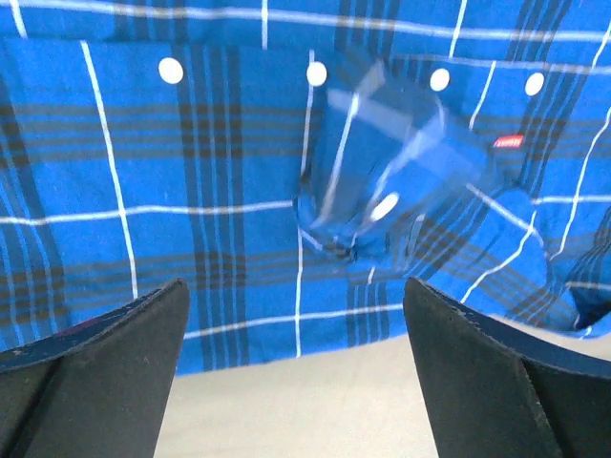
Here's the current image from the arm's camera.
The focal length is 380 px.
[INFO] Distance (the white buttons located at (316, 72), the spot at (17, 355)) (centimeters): 21
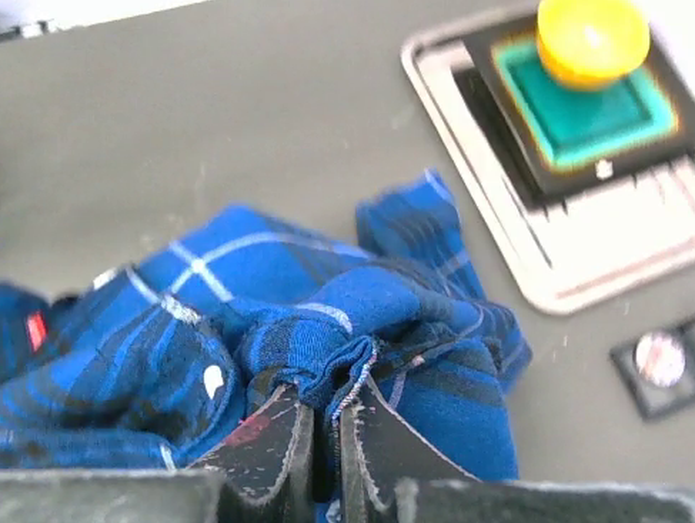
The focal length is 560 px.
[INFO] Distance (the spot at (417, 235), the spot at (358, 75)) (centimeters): 23
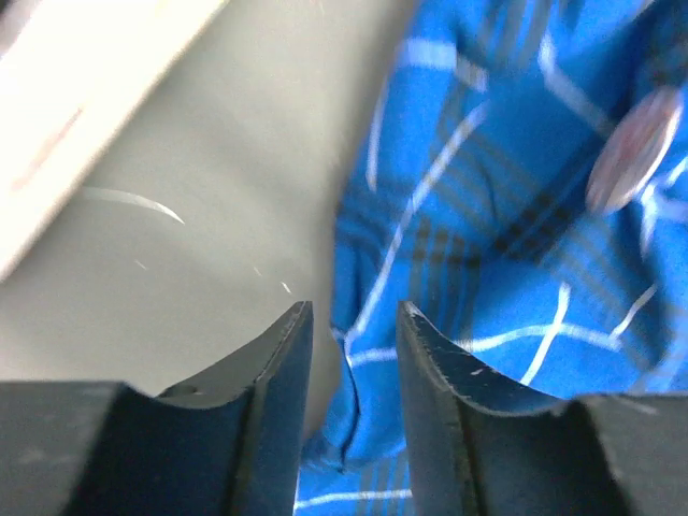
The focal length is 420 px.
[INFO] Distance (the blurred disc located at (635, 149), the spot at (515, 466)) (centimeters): 16
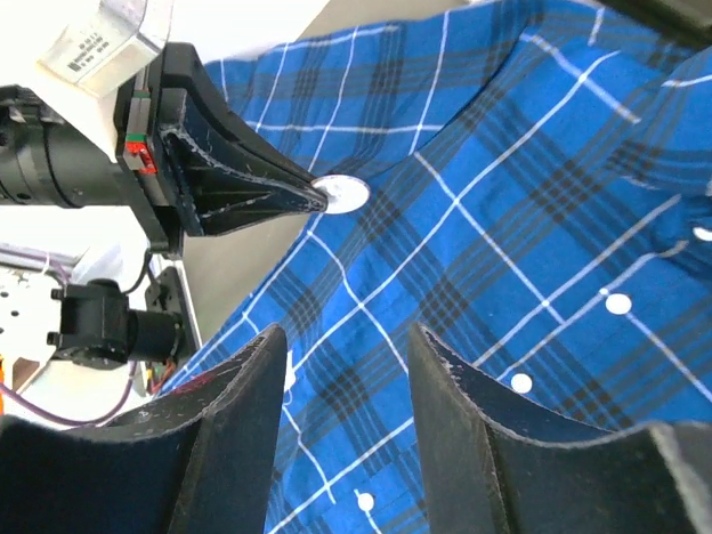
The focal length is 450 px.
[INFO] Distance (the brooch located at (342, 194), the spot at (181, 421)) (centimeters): 22
